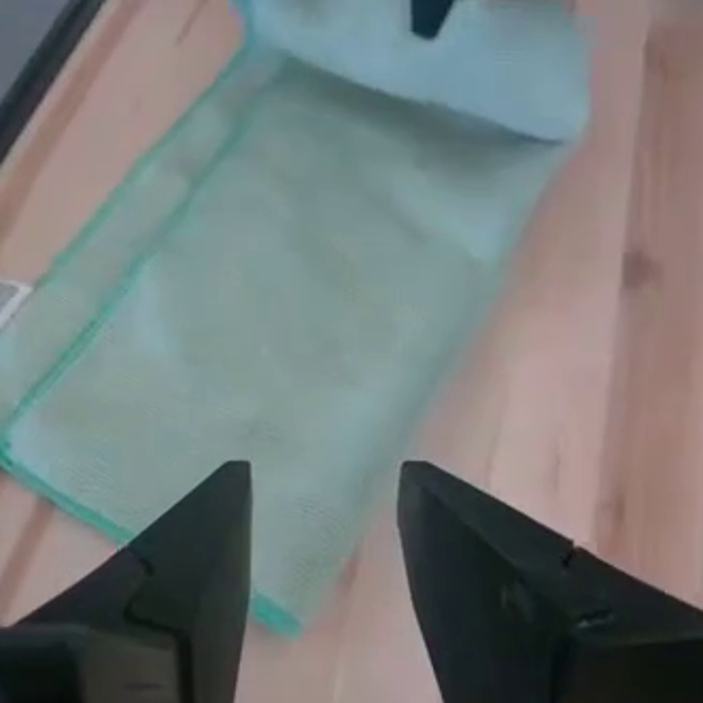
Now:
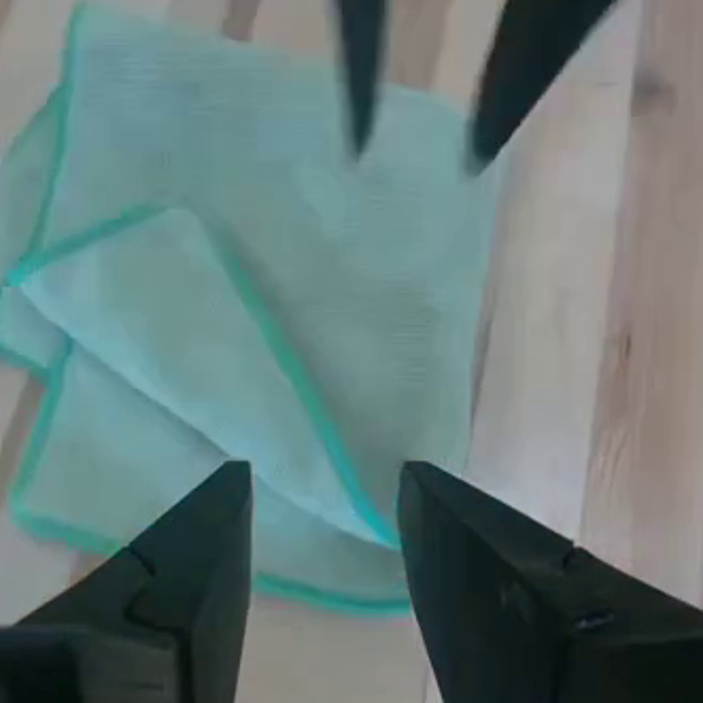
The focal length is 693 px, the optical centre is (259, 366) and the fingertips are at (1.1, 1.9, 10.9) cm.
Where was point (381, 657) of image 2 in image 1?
out of view
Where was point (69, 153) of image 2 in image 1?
[96, 289]
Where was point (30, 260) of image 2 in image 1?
[49, 386]
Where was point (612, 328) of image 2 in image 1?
[606, 491]
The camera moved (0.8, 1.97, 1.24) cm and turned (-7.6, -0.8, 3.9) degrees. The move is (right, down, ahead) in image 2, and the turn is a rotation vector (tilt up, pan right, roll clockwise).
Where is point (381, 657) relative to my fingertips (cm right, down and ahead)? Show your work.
Match in image 1: out of view, so can't triangulate
Depth by eye ~ 24.2 cm
Right of the camera = (x - centre x) * depth / focal length = (381 - 259) * 24.2 / 693 = 4.3 cm
Down from the camera = (y - centre y) * depth / focal length = (657 - 366) * 24.2 / 693 = 10.2 cm
Offset = (right, down, depth) - fingertips = (4.3, 10.2, 24.2) - (1.1, 1.9, 10.9) = (3.2, 8.3, 13.3) cm
If I closed now, would that point be between the fingertips? no
